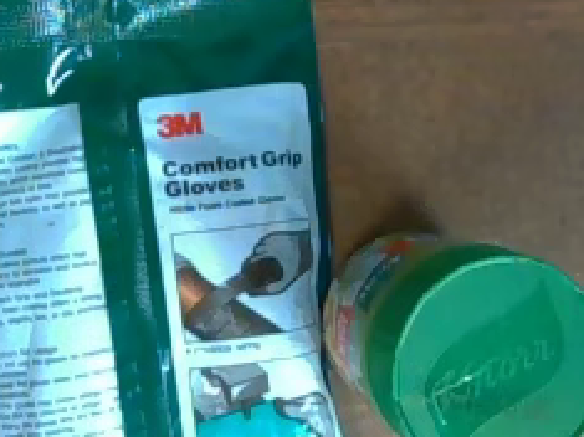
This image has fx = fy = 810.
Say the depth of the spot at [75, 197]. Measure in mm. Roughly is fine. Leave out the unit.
270
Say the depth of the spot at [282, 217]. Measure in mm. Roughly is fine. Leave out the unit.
286
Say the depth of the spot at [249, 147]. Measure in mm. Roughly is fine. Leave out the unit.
283
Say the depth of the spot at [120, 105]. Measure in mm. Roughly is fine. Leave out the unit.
275
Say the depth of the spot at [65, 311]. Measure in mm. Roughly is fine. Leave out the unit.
270
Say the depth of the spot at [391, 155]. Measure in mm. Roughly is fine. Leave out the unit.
305
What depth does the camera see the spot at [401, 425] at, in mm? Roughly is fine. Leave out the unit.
224
